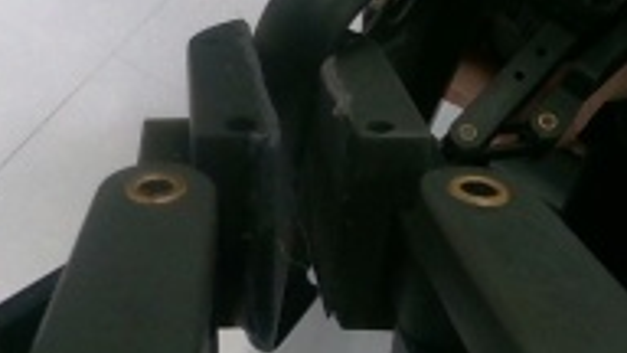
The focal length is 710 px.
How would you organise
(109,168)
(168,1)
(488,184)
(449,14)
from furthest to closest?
(168,1), (109,168), (449,14), (488,184)

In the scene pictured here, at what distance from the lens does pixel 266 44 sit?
104mm

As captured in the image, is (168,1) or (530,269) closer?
(530,269)

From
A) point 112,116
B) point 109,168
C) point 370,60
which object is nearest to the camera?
point 370,60

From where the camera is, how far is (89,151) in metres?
0.29

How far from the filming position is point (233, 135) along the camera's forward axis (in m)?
0.09

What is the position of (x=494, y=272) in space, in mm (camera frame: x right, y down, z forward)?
(16, 9, 69)

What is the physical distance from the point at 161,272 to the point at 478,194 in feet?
0.13

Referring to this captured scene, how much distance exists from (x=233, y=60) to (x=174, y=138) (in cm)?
1.5

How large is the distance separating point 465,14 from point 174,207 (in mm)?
103

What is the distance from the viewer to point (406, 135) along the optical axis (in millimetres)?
86

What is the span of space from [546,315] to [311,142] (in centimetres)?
4.9

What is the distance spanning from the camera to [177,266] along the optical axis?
2.64 inches

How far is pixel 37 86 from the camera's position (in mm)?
299

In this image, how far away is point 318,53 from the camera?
104mm

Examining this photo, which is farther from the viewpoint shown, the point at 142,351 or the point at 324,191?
the point at 324,191

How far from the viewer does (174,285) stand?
0.06 metres

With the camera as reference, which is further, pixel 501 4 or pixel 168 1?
pixel 168 1

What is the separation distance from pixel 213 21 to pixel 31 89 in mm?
133

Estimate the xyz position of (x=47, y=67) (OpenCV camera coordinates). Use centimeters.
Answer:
(-12.2, -5.0, 31.0)

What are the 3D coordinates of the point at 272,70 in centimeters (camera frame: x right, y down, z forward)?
(-0.6, -1.6, 10.4)

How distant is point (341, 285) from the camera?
94mm
